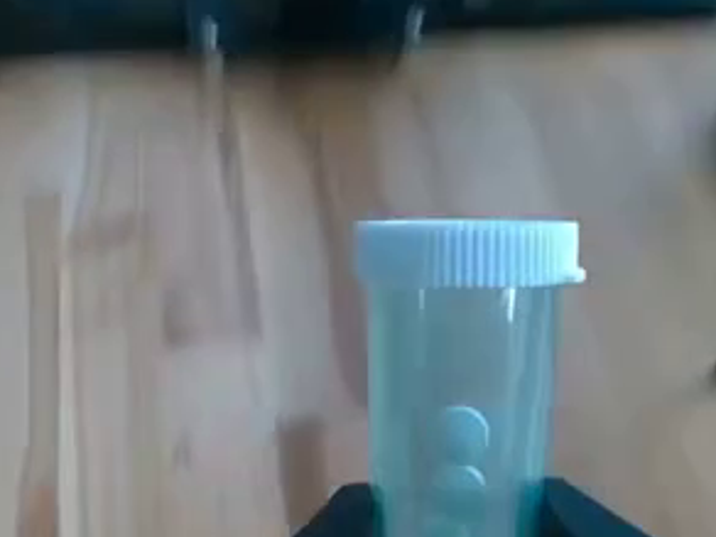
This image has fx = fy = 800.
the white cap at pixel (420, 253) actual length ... 2.6 cm
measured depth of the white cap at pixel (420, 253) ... 9.1 cm
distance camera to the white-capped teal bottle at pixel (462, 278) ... 9.1 cm
